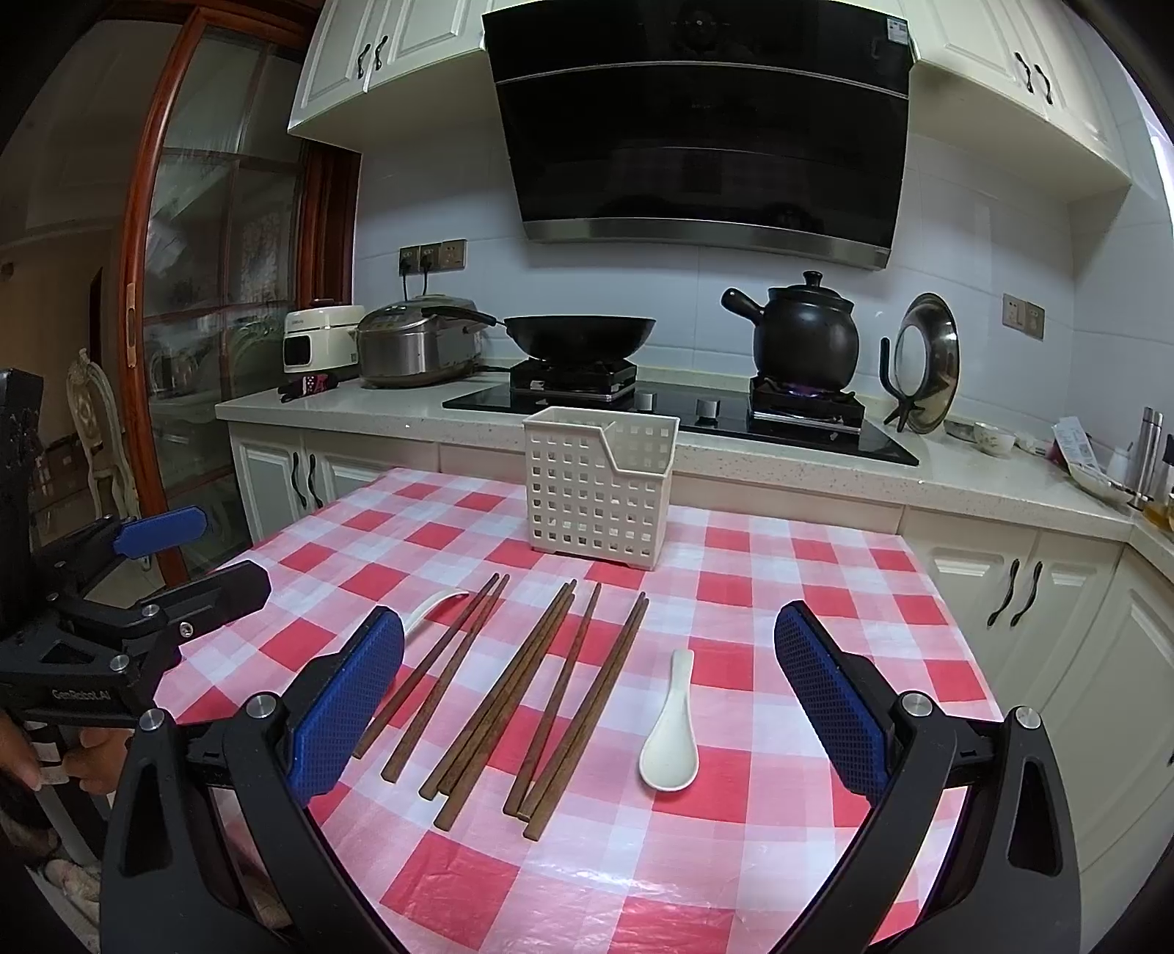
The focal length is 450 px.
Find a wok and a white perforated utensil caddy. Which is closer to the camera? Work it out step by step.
Wok: at (560, 339), depth ≈ 80.6 cm
White perforated utensil caddy: at (596, 468), depth ≈ 44.2 cm
Comparison: 44.2 < 80.6
Closer: white perforated utensil caddy
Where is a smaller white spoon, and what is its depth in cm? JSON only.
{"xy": [670, 759], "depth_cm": 23.5}
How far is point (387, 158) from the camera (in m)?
1.137
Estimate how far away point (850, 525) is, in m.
0.565
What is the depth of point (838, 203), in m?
0.741
